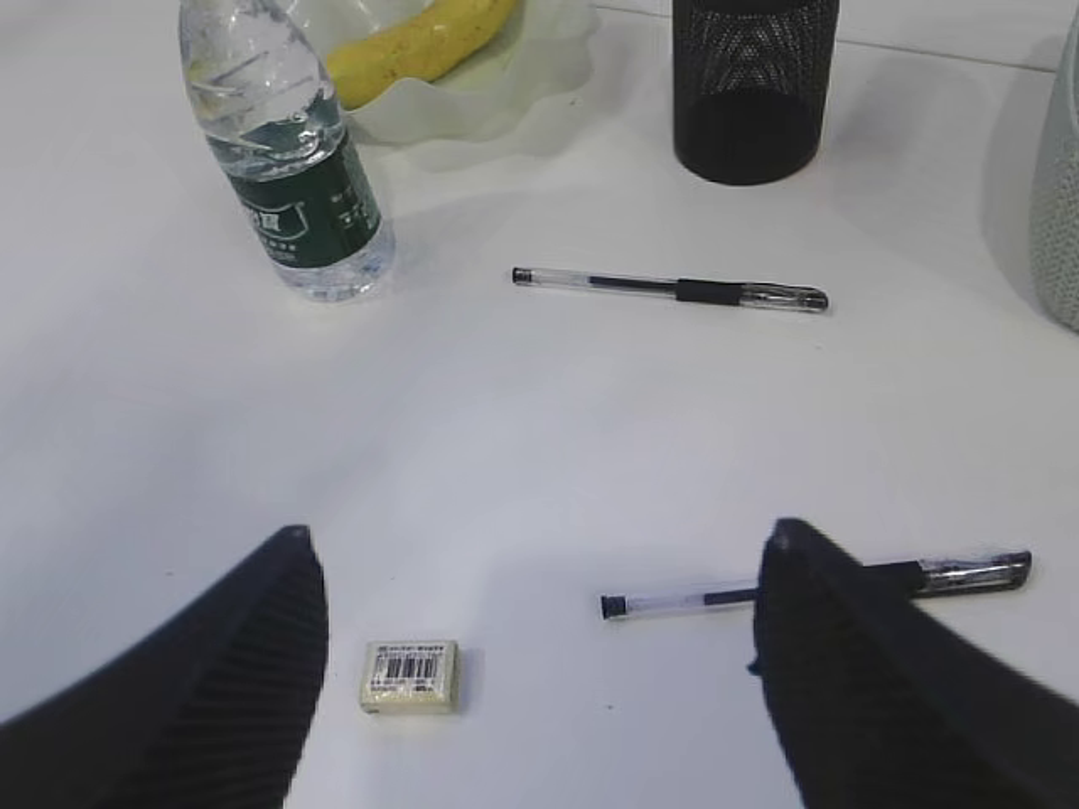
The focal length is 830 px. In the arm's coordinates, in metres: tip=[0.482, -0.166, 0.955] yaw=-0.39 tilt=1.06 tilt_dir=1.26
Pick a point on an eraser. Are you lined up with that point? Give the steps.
Eraser: at (412, 673)
Where the gripper would land, going straight down: (610, 781)
Gap right in the picture ≈ -0.066 m
Gap up in the picture ≈ 0.034 m
Picture right, in the arm's axes = (cos(yaw), sin(yaw)) = (cos(-0.39), sin(-0.39)) = (0.925, -0.380)
Picture up, in the arm's axes = (-sin(yaw), cos(yaw)) = (0.380, 0.925)
Move = gap right · picture right + gap up · picture up = -0.066 · (0.925, -0.380) + 0.034 · (0.380, 0.925) = (-0.048, 0.057) m
New position = tip + move = (0.482, -0.166) + (-0.048, 0.057) = (0.434, -0.109) m
Distance to move = √((-0.048)² + 0.057²) = 0.075 m
Lined up (within 0.02 m)? 0.075 ≥ 0.02, so no
